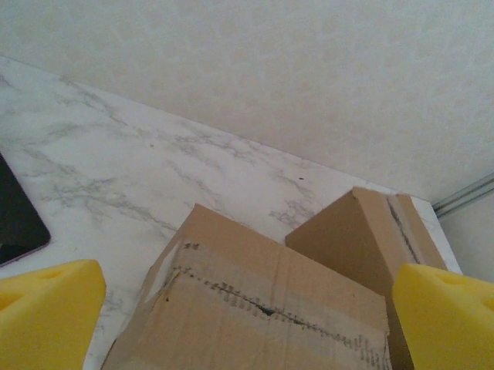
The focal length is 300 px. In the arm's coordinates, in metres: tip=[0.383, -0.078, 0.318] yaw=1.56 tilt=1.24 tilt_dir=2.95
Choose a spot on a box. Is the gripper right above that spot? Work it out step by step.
Box: at (232, 300)
Spot straight below the gripper: (144, 349)
Gap right in the image ~ 0.062 m
Gap up in the image ~ 0.042 m
Image right, in the arm's axes = (cos(yaw), sin(yaw)) = (cos(1.56), sin(1.56)) = (0.011, 1.000)
Image up, in the arm's axes = (-sin(yaw), cos(yaw)) = (-1.000, 0.011)
Move = gap right * image right + gap up * image up = 0.062 * (0.011, 1.000) + 0.042 * (-1.000, 0.011) = (-0.041, 0.062) m
Goal = tip + move = (0.383, -0.078) + (-0.041, 0.062) = (0.342, -0.016) m
Distance to move = sqrt((-0.041)**2 + 0.062**2) = 0.074 m
Lined up (within 0.02 m)? 0.074 >= 0.02, so no
